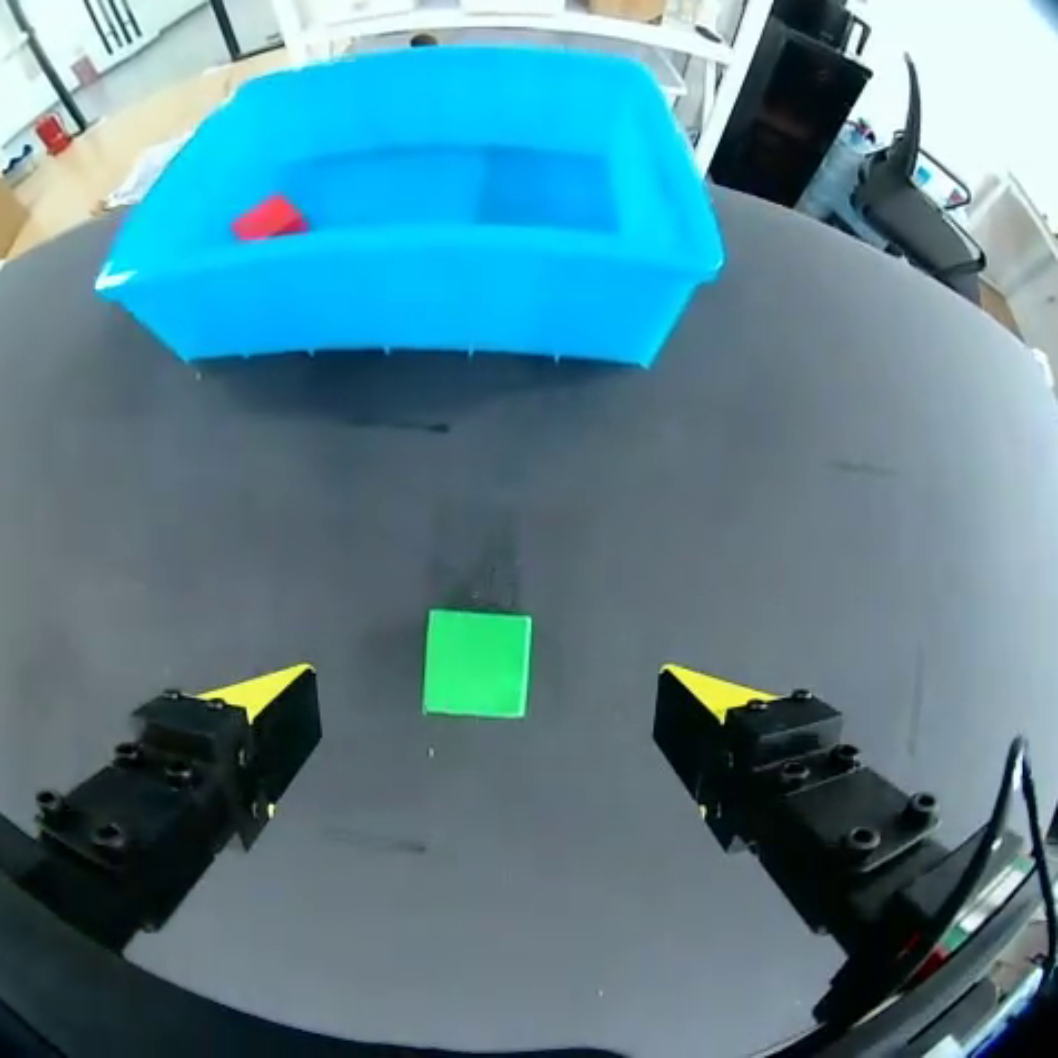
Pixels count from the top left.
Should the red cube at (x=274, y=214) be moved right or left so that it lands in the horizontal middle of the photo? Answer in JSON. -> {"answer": "right"}
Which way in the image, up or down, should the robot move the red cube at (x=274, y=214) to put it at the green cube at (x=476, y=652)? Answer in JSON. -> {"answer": "down"}
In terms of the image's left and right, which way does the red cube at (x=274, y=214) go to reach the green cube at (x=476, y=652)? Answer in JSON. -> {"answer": "right"}
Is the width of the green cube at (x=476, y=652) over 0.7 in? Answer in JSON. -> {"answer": true}
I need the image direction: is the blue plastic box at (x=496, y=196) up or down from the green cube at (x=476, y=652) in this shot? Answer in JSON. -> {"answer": "up"}
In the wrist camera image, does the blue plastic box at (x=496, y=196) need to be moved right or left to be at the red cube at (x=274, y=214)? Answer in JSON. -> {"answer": "left"}
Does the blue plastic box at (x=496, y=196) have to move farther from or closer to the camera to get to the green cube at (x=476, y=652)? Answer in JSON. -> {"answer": "closer"}
